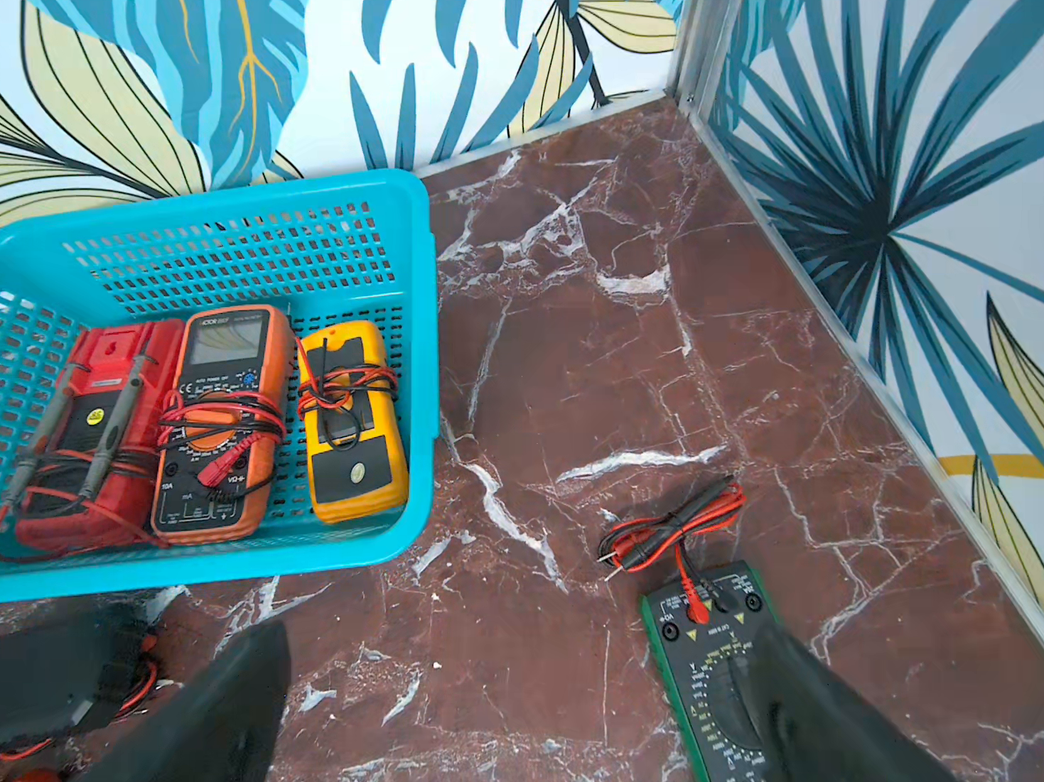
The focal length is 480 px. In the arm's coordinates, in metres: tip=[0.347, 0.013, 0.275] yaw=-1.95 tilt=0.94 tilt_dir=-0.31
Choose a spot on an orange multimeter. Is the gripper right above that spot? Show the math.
Orange multimeter: pixel (221, 421)
Going straight down, the gripper lands at: (545, 643)
Gap right in the image: about -0.234 m
Gap up in the image: about 0.133 m
Image right, in the arm's axes = (cos(yaw), sin(yaw)) = (cos(-1.95), sin(-1.95)) = (-0.370, -0.929)
Image up, in the arm's axes = (-sin(yaw), cos(yaw)) = (0.929, -0.370)
Move = gap right * image right + gap up * image up = -0.234 * (-0.370, -0.929) + 0.133 * (0.929, -0.370) = (0.210, 0.168) m
Target = tip + move = (0.347, 0.013) + (0.210, 0.168) = (0.557, 0.181) m
Distance to move = sqrt(0.210^2 + 0.168^2) = 0.269 m
Lined up (within 0.02 m)? 0.269 >= 0.02, so no
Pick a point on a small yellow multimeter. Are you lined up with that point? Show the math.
Small yellow multimeter: pixel (349, 383)
Going straight down, the gripper lands at: (545, 643)
Gap right in the image: about -0.145 m
Gap up in the image: about 0.163 m
Image right, in the arm's axes = (cos(yaw), sin(yaw)) = (cos(-1.95), sin(-1.95)) = (-0.370, -0.929)
Image up, in the arm's axes = (-sin(yaw), cos(yaw)) = (0.929, -0.370)
Move = gap right * image right + gap up * image up = -0.145 * (-0.370, -0.929) + 0.163 * (0.929, -0.370) = (0.205, 0.074) m
Target = tip + move = (0.347, 0.013) + (0.205, 0.074) = (0.552, 0.087) m
Distance to move = sqrt(0.205^2 + 0.074^2) = 0.218 m
Lined up (within 0.02 m)? 0.218 >= 0.02, so no
